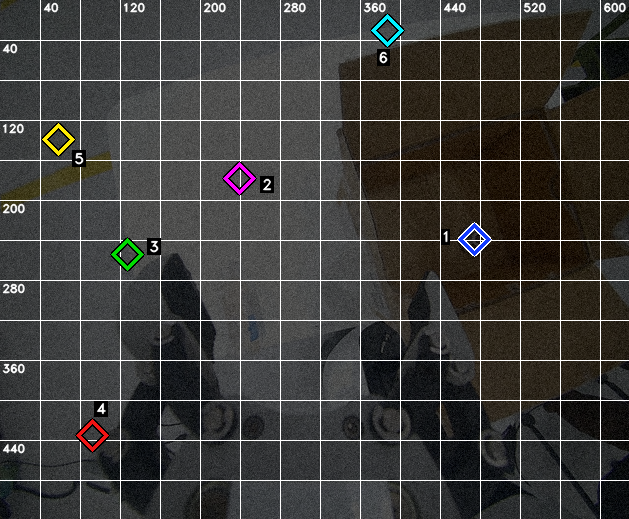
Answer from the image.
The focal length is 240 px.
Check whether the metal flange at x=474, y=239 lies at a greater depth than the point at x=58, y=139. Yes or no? no
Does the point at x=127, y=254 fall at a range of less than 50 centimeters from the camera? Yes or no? no
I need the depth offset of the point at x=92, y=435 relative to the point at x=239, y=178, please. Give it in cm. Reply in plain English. Relative to the point at x=239, y=178, the point at x=92, y=435 is further back by 60.8 centimeters.
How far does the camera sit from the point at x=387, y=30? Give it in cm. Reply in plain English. From where the picture was taken, the point at x=387, y=30 is about 46.4 centimeters away.
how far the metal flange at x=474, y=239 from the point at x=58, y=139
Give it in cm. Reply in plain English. Between the metal flange at x=474, y=239 and the point at x=58, y=139, the distance is 186.1 centimeters.
